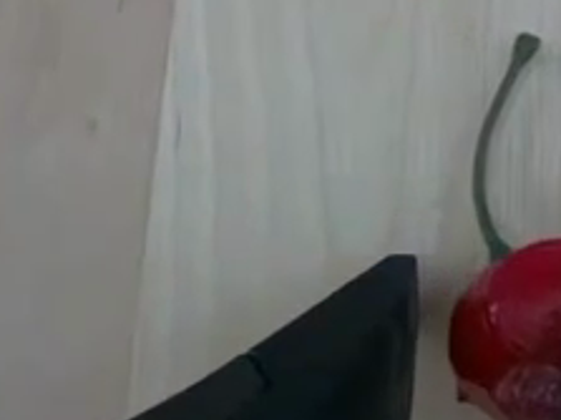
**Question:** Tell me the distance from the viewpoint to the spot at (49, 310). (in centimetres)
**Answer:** 13.7

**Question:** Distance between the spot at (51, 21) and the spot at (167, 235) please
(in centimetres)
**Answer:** 3.9

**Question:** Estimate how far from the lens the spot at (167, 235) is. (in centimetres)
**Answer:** 13.1

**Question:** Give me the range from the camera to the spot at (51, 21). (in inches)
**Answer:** 5.5

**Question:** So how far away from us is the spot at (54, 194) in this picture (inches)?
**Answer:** 5.4

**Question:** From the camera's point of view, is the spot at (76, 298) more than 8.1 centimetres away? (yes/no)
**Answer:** Yes.

